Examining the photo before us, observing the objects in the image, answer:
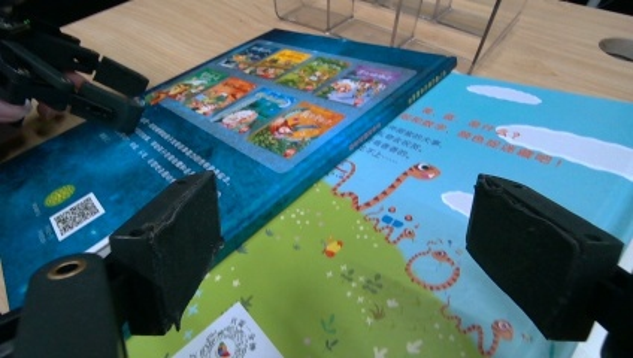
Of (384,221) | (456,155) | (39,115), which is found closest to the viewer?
(384,221)

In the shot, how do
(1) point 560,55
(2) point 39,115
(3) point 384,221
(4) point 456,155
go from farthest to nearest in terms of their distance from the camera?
(1) point 560,55 → (2) point 39,115 → (4) point 456,155 → (3) point 384,221

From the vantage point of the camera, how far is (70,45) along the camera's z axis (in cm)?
25.8

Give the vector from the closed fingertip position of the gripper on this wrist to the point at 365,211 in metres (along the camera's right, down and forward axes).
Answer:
(0.014, 0.006, 0.038)

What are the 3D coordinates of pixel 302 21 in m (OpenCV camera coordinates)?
(-0.015, -0.187, 0.381)

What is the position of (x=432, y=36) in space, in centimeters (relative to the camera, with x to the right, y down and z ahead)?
(13.0, -15.9, 35.7)

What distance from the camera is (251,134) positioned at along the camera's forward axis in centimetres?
21.1

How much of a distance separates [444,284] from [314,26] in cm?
33.9

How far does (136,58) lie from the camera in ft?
1.146

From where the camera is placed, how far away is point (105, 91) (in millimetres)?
216

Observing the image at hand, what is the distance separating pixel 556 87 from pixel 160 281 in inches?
14.13

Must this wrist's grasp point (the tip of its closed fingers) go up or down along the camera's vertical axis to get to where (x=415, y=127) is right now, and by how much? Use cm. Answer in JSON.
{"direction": "up", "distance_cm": 3.9}

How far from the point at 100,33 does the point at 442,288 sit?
1.519 ft

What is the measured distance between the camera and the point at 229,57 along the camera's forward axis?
12.35 inches

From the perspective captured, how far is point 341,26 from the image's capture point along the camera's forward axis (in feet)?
1.202

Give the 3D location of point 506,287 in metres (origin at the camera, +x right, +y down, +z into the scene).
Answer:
(0.048, 0.027, 0.080)

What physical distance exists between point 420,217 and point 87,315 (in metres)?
0.123

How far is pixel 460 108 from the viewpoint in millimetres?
199

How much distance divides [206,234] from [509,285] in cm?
7.8

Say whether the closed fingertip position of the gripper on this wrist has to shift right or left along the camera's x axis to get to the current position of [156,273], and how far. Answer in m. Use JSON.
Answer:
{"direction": "left", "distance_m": 0.041}

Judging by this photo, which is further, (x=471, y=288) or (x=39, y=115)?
(x=39, y=115)

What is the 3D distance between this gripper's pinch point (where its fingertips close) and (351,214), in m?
0.040

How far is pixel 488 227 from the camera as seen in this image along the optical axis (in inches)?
3.37

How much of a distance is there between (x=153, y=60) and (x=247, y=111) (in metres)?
0.184

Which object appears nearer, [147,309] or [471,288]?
[147,309]

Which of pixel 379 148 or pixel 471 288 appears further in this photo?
pixel 379 148

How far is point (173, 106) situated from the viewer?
0.259 meters
